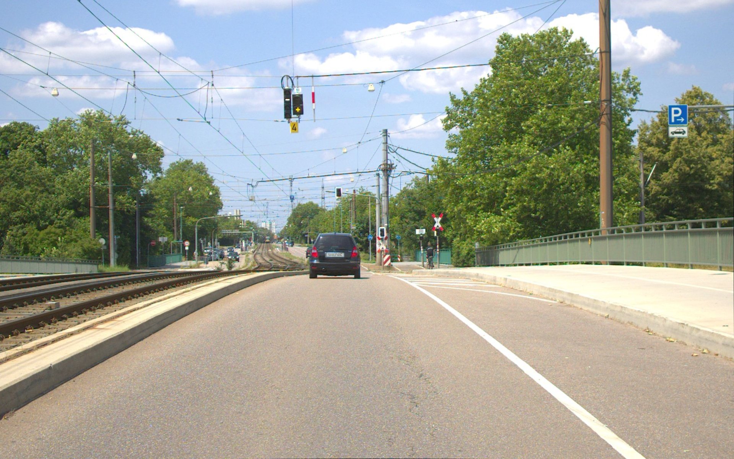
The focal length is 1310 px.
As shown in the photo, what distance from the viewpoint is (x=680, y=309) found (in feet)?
59.1

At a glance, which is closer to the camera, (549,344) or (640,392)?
(640,392)

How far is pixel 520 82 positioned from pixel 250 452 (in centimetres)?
6963

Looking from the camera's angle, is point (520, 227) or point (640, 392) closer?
point (640, 392)

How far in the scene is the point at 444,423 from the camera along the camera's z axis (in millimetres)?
9597

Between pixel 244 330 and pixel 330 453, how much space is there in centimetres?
928

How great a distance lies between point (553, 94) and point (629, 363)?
66.1 meters

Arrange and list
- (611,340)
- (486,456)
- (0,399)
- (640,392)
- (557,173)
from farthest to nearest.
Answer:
(557,173), (611,340), (640,392), (0,399), (486,456)

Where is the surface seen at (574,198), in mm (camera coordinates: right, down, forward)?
(11915, -1502, 74500)

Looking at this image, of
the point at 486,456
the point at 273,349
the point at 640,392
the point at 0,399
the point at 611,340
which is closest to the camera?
the point at 486,456

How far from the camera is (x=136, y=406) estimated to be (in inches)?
409

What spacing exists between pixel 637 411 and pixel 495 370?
286cm

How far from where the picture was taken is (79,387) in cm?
1154

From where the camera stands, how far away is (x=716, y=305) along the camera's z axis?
60.6 feet

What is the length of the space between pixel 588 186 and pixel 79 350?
6431cm

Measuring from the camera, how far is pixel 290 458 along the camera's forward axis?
27.0 ft

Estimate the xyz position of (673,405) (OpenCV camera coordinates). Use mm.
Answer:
(2491, 1450, 10584)

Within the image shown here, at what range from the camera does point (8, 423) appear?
31.0 ft

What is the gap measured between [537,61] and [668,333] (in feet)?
205

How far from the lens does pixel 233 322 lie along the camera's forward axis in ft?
62.3

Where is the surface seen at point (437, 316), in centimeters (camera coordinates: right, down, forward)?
(117, 145, 2091)

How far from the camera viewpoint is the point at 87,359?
12.5 meters
